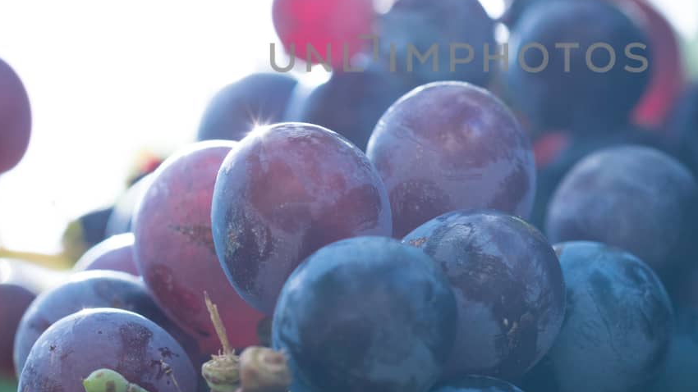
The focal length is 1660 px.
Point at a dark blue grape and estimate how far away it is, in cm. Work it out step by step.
Pixel: (365, 325)
Edge pixels: (293, 379), (440, 268)
Size in the image = √((440 - 293)² + (379 - 268)²) = 184 px
Physical size ≈ 1.7 cm
Depth = focal length × physical size / size in the image = 1660 × 1.7 / 184 = 15.3 cm
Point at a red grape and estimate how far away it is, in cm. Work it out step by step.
Pixel: (190, 248)
Edge pixels: (172, 157), (212, 351)
Size in the image = √((212 - 172)² + (351 - 157)²) = 198 px
Physical size ≈ 2.1 cm
Depth = focal length × physical size / size in the image = 1660 × 2.1 / 198 = 17.6 cm
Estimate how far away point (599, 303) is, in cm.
17.2
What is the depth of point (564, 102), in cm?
22.5
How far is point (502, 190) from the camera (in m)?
0.179
